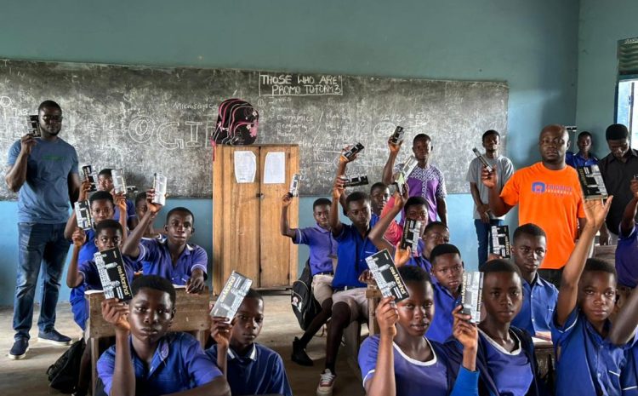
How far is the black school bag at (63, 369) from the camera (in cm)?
342.8
